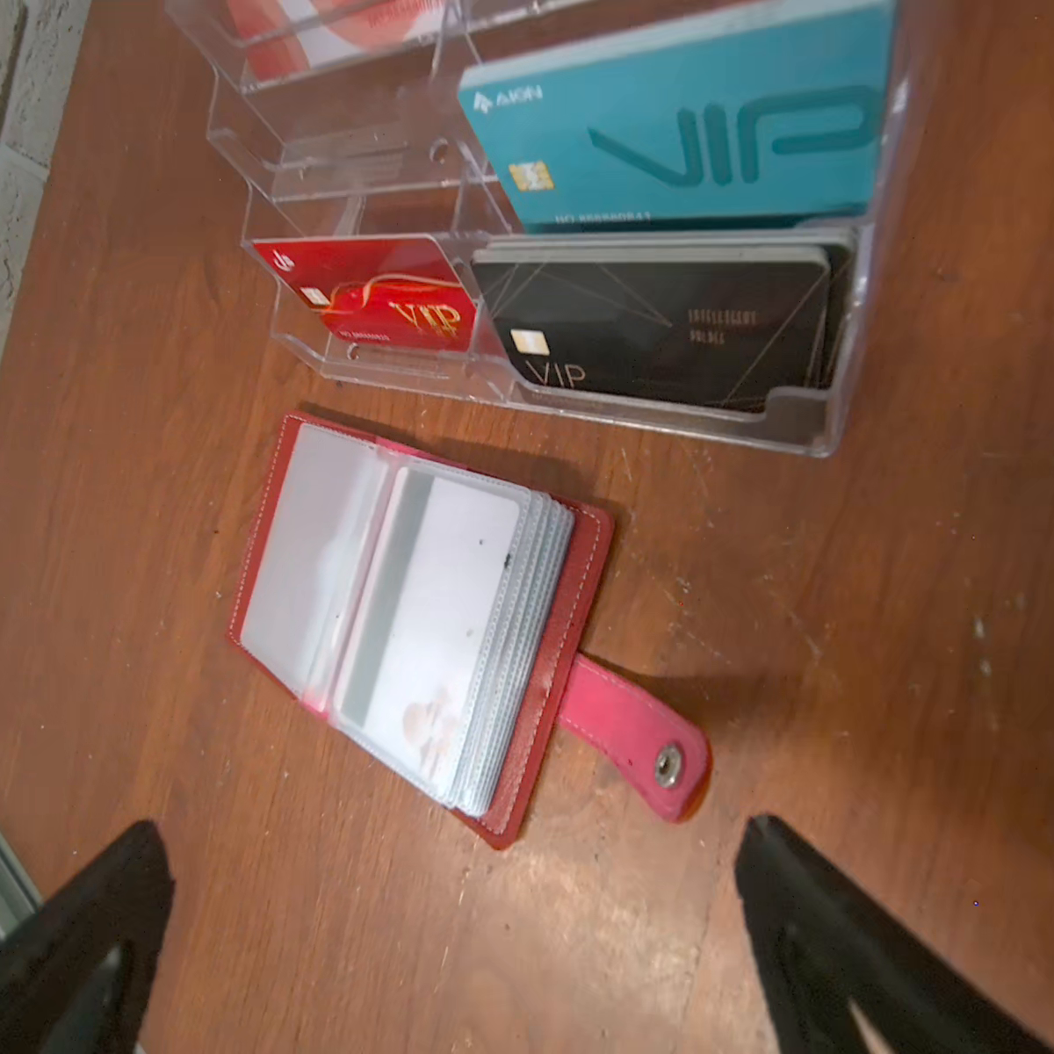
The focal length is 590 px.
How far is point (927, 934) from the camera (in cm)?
13.2
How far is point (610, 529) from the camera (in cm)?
18.0
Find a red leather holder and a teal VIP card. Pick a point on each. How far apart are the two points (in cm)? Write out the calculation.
Red leather holder: pixel (612, 711), depth ≈ 17.2 cm
Teal VIP card: pixel (718, 115), depth ≈ 12.0 cm
Gap in the image plane ≈ 13.0 cm
Depth gap = 17.2 - 12.0 = 5.2 cm
Distance = sqrt(gap in the image plane^2 + depth gap^2) = sqrt(13.0^2 + 5.2^2) = 14.0 cm
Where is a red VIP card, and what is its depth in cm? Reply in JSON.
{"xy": [384, 291], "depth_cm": 20.8}
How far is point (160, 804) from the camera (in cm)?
28.9
